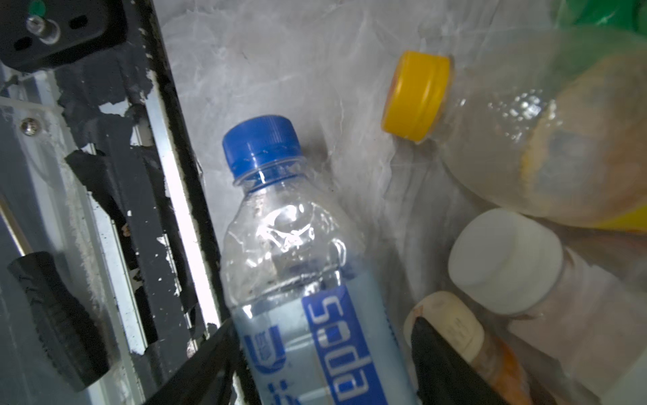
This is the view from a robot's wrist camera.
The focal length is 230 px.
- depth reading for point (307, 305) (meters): 0.074
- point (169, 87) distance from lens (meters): 0.137
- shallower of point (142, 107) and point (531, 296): point (531, 296)
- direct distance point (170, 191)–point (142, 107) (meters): 0.050
